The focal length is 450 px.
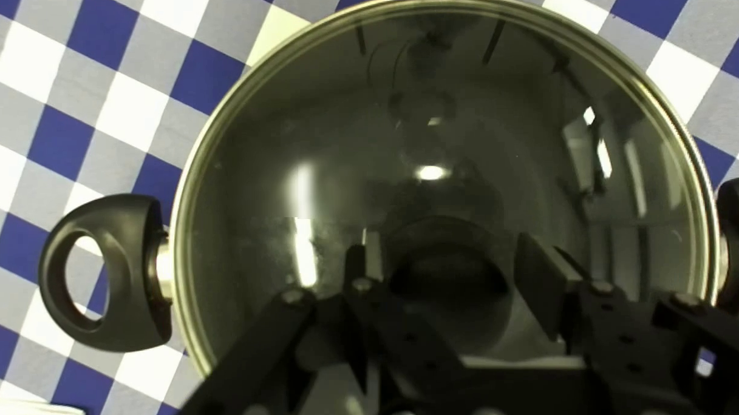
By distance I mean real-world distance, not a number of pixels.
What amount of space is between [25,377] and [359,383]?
14.67 inches

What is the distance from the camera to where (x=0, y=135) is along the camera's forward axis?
0.330 meters

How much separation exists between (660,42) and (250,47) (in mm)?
274

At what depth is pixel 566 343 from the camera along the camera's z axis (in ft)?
0.438

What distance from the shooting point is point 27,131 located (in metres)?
0.328

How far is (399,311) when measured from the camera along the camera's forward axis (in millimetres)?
111

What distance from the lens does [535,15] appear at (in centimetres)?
18.6

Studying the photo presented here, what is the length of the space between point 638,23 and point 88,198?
15.93 inches

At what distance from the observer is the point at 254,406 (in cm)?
8.2

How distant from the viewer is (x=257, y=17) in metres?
0.304

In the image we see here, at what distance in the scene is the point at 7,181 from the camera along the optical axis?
33.5cm

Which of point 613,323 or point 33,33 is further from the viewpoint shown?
point 33,33

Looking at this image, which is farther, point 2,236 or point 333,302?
point 2,236

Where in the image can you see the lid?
(447,143)

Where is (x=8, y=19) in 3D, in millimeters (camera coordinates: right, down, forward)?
(-257, -135, 318)

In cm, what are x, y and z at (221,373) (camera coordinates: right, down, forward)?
(-3.0, 3.4, 9.0)

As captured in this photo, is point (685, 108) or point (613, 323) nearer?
point (613, 323)

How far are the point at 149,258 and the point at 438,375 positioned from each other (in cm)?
18.8
